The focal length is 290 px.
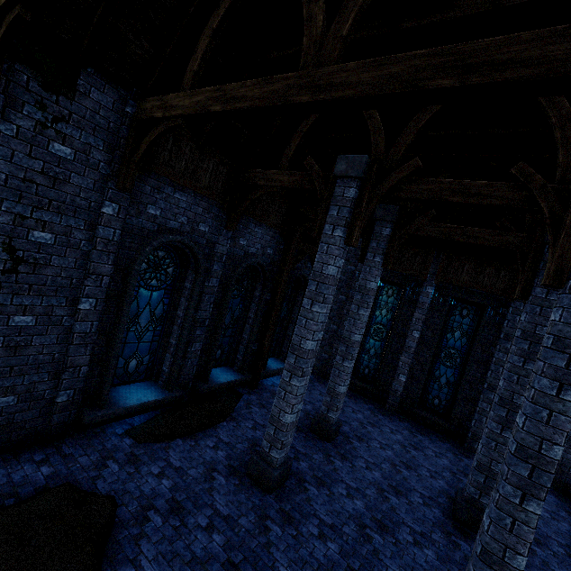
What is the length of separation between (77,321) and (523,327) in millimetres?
9621

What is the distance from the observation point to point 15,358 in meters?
5.08

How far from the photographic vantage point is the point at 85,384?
616 centimetres

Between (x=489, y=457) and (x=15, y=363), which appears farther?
(x=489, y=457)

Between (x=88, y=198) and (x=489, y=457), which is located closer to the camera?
(x=88, y=198)

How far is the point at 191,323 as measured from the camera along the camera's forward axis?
319 inches

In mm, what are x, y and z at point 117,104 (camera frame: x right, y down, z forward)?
(-3106, -3339, 5334)

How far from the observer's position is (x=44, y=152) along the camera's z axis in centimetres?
469

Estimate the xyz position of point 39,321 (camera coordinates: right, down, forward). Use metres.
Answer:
(-4.46, 0.66, 5.22)

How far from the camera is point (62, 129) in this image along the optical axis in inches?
189

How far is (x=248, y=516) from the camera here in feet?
17.8

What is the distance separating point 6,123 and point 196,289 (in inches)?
179

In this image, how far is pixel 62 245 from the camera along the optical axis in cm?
521

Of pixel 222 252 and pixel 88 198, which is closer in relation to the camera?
pixel 88 198

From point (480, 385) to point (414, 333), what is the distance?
2891 millimetres

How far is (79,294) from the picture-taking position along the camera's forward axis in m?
5.64

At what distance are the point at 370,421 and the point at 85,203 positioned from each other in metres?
11.1

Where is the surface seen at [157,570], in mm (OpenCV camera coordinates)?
(-1846, 4105, 4147)

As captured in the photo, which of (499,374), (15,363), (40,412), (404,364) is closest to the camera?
(15,363)

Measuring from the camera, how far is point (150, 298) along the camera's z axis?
734 cm

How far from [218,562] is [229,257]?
21.8 ft

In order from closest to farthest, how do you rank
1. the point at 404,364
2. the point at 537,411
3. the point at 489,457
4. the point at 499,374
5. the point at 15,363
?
the point at 537,411 < the point at 15,363 < the point at 489,457 < the point at 499,374 < the point at 404,364

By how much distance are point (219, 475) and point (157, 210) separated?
235 inches
